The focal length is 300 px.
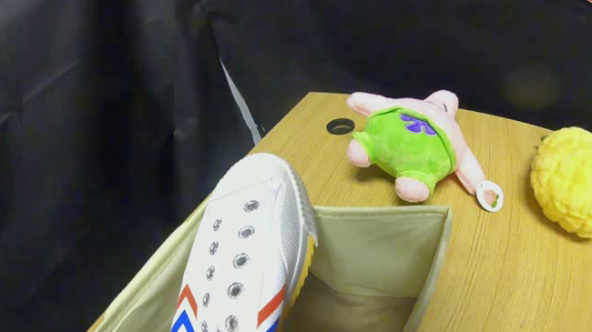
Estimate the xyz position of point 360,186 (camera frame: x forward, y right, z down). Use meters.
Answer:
(0.453, 0.099, 0.033)

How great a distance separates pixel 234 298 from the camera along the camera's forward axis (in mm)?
125

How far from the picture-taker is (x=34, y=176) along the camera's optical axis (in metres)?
0.46

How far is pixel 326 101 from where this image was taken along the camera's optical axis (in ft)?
2.14

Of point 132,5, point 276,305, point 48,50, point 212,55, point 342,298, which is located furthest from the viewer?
point 212,55

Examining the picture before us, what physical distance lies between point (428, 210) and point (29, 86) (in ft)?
2.37

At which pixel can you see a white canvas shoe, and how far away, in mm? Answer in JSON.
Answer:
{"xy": [244, 259], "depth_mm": 138}

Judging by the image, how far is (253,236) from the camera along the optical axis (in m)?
0.14

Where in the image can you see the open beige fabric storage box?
(387,250)

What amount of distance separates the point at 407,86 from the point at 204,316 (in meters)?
0.74

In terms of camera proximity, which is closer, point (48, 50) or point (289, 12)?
point (48, 50)

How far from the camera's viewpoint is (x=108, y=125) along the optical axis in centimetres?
60.0

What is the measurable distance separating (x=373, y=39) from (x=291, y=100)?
0.35 meters

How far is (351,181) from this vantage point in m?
0.47

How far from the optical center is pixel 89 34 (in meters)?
0.51

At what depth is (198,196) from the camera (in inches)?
33.23

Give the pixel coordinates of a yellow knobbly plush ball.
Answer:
(578,180)

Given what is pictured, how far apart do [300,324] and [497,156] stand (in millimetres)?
430

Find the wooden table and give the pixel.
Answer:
[515, 315]

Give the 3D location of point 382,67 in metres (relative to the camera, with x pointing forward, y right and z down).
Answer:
(0.704, 0.222, -0.291)

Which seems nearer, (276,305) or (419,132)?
(276,305)
